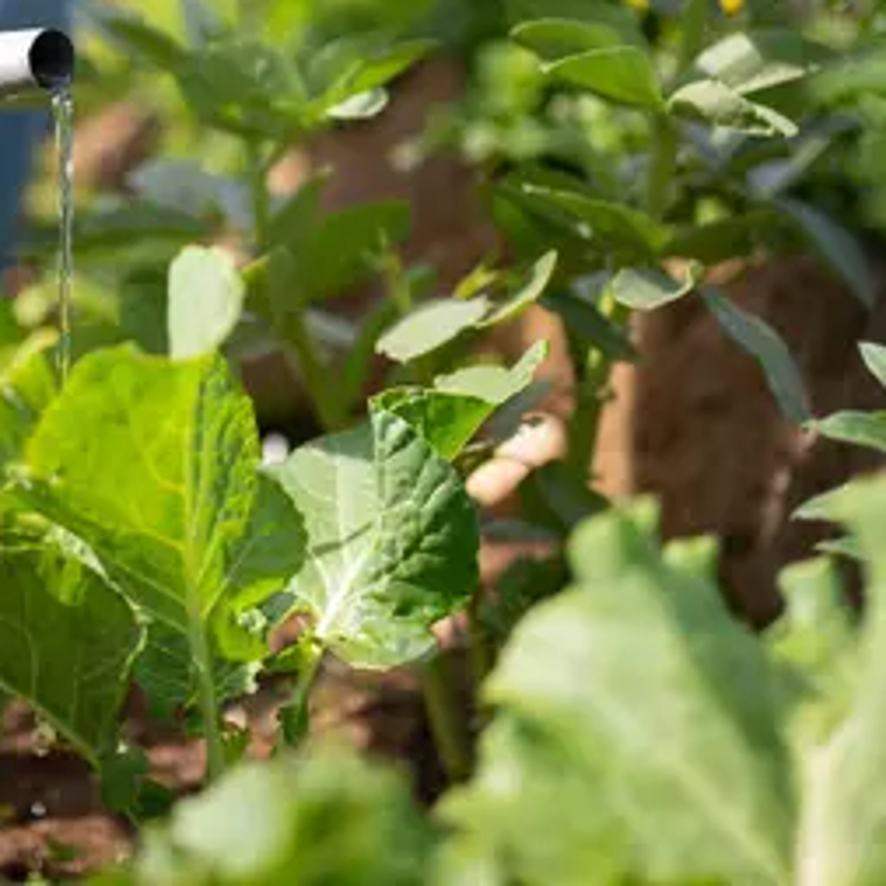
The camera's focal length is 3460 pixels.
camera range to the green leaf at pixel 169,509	144.9 centimetres
